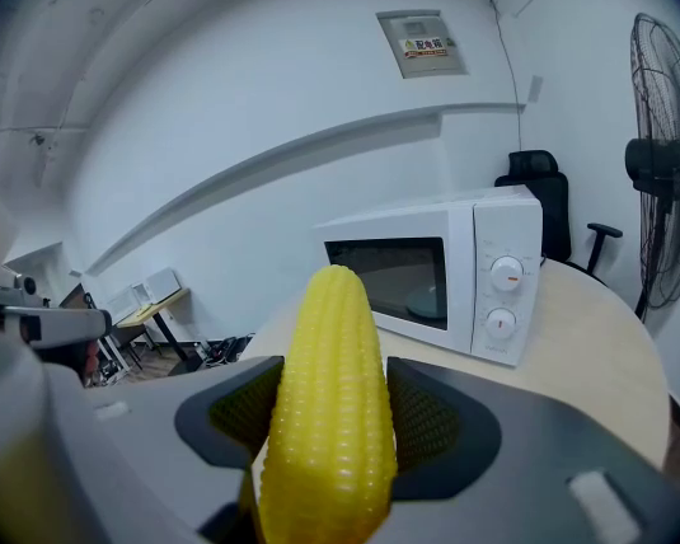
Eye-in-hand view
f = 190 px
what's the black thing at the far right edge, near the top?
A fan
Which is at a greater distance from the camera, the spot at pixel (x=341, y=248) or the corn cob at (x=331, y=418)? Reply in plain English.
Looks like the spot at pixel (x=341, y=248).
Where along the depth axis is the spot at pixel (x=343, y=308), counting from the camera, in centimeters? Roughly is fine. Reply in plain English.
That's 10 centimetres.
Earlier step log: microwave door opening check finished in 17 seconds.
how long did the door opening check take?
It took 17 seconds.
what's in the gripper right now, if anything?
It's holding a yellow corn cob.
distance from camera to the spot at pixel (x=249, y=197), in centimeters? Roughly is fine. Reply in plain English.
It's roughly 126 centimetres from the lens.
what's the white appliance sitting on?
A light-colored, round-edged table
